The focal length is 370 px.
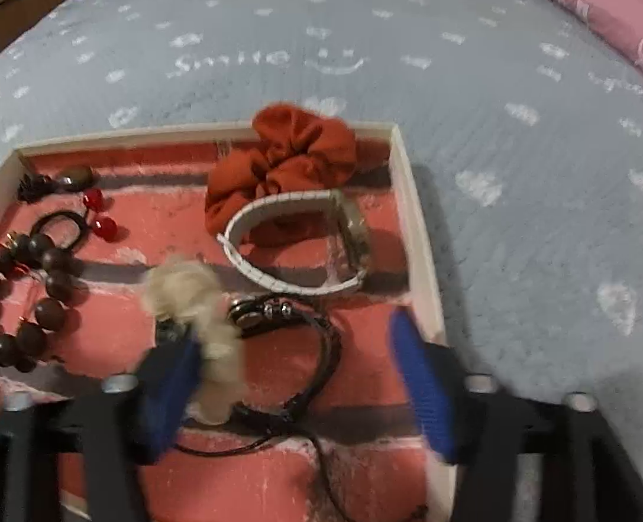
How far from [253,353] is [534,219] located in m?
0.202

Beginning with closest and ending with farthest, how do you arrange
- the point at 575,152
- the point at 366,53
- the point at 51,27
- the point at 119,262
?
the point at 119,262, the point at 575,152, the point at 366,53, the point at 51,27

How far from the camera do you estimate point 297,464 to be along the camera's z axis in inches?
5.57

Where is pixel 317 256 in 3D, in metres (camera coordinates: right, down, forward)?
(-0.002, -0.002, 0.204)

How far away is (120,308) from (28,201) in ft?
0.504

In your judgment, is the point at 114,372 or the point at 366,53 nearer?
the point at 114,372

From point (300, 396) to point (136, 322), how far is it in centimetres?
9.6

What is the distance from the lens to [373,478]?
0.138m

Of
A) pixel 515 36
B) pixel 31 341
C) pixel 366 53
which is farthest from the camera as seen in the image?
pixel 515 36

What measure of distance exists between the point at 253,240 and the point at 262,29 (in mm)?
392

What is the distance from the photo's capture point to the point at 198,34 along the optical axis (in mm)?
439

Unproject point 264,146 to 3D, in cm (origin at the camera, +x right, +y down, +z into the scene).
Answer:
(-3.6, -7.2, 22.2)

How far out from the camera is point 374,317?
0.183 m

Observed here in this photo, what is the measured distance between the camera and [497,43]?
1.396ft

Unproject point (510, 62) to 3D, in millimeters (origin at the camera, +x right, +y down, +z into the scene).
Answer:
(256, -251, 381)

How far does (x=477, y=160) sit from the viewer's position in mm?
260

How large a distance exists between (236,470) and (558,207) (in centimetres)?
26.4

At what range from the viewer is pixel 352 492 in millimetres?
135

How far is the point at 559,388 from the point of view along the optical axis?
0.511 feet

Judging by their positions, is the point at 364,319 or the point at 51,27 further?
the point at 51,27

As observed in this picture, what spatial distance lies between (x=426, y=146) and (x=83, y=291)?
0.266 meters

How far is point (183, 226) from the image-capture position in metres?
0.215

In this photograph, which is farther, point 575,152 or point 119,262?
point 575,152
